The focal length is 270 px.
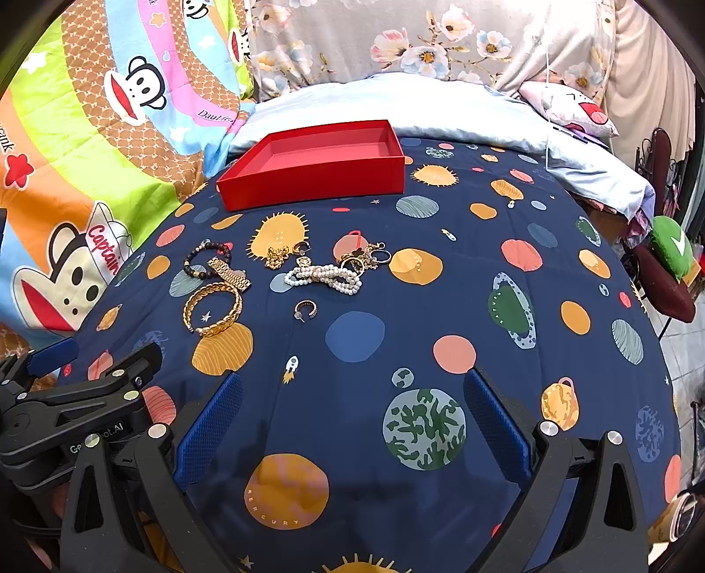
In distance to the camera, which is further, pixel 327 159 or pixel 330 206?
pixel 327 159

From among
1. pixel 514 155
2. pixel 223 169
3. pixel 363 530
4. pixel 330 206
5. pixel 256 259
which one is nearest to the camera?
pixel 363 530

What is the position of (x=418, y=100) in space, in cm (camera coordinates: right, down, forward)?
(20.9, -63.7, 70.4)

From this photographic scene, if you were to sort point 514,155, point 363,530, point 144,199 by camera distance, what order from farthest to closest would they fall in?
point 514,155
point 144,199
point 363,530

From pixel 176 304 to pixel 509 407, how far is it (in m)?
0.277

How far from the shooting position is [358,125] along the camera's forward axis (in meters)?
0.449

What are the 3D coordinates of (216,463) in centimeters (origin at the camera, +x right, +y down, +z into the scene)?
(-8.8, 10.6, 13.4)

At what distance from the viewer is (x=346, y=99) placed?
768 millimetres

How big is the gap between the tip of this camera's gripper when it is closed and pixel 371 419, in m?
0.045

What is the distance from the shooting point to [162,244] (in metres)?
0.313

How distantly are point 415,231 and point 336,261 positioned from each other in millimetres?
88

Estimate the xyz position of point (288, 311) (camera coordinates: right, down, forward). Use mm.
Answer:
(-52, 12, 214)

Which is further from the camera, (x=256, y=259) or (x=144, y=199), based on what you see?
(x=144, y=199)

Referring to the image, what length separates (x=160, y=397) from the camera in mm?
162

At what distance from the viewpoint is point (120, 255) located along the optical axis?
303 millimetres

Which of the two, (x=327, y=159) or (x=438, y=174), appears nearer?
(x=438, y=174)

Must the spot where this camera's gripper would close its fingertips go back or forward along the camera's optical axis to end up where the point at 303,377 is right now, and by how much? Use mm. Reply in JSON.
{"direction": "forward", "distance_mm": 46}

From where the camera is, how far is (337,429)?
0.150m

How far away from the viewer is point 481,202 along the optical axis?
30.2cm

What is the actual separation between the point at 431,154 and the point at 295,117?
0.383 meters

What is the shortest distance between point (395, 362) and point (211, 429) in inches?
4.91

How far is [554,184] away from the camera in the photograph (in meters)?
0.355

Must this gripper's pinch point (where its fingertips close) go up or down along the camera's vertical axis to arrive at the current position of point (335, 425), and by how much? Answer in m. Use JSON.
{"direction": "down", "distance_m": 0.041}

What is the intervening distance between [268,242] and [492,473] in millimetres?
286

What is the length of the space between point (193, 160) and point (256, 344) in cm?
50.7

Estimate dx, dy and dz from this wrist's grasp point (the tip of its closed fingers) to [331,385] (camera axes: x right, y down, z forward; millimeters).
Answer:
(-16, 21, 41)

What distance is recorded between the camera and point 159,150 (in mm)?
394
